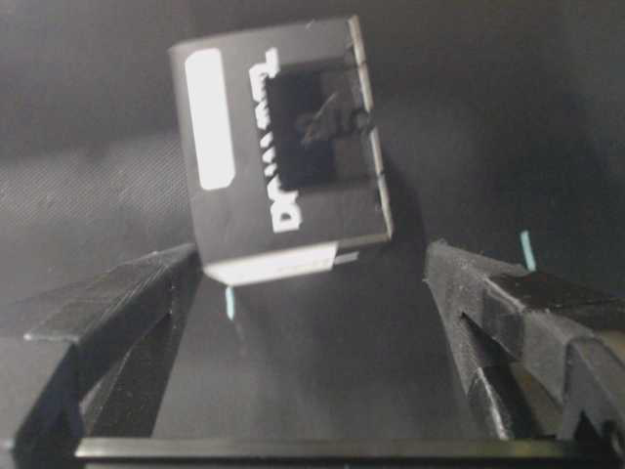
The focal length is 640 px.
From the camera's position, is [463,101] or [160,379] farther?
[463,101]

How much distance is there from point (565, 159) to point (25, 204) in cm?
18.1

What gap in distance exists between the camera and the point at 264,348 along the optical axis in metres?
0.204

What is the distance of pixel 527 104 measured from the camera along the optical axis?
8.41 inches

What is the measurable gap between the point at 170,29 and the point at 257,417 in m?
0.135

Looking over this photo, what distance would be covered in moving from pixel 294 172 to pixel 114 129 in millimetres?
89

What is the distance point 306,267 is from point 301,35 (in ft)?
0.217

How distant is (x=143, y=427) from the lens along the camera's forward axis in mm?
128

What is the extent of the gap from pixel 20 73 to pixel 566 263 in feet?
0.640

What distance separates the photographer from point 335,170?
0.155m

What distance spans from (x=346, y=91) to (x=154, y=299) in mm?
72

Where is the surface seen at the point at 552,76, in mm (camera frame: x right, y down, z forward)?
(82, -56, 214)

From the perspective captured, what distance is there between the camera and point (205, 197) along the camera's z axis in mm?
156

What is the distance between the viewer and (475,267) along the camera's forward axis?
12.6 cm

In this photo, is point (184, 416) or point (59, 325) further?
point (184, 416)

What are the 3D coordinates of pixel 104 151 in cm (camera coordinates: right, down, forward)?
(-6.9, -3.1, 21.4)

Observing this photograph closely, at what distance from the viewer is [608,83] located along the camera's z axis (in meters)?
0.214

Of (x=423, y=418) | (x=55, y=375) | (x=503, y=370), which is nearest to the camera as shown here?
(x=55, y=375)

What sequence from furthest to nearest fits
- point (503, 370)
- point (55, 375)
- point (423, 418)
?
1. point (423, 418)
2. point (503, 370)
3. point (55, 375)

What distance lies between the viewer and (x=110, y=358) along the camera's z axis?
0.098 m

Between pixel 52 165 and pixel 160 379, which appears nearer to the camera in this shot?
pixel 160 379

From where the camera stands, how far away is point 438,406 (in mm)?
200

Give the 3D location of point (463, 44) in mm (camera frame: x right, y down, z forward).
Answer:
(53, -68, 217)
